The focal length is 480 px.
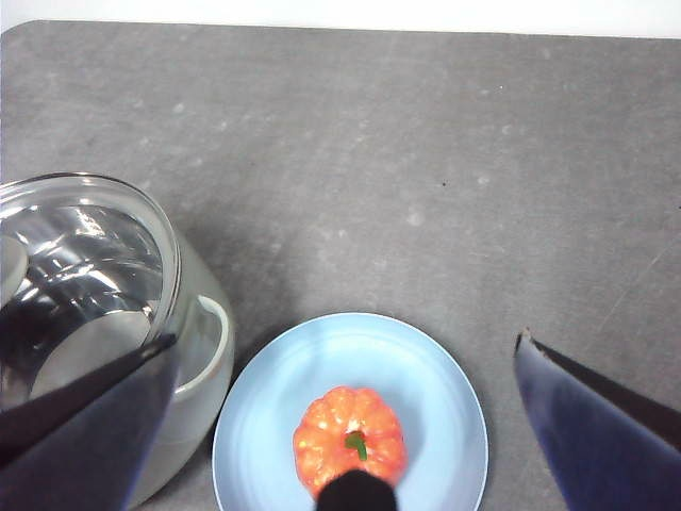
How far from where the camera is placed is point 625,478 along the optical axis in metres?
0.088

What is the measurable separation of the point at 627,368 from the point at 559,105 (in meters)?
0.316

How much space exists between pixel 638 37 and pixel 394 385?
55.3cm

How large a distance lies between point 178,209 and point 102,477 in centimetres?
47.1

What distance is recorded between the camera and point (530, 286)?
427 mm

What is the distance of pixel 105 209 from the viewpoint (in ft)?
1.259

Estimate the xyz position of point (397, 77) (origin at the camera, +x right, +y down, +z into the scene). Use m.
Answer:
(0.063, -0.229, 0.622)

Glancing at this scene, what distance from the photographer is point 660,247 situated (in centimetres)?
43.3

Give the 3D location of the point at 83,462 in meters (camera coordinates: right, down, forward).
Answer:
(-0.048, 0.038, 0.087)

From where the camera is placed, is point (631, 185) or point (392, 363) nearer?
point (392, 363)

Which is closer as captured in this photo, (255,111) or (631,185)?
(631,185)

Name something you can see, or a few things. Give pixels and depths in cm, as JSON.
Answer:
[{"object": "dark grey tabletop", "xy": [426, 160], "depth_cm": 53.1}]

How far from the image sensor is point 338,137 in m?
0.569

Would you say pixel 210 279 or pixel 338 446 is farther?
pixel 210 279

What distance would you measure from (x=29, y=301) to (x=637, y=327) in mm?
511

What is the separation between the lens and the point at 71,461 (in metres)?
0.084

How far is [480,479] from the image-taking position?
32.6cm

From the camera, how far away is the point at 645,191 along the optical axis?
0.471 metres
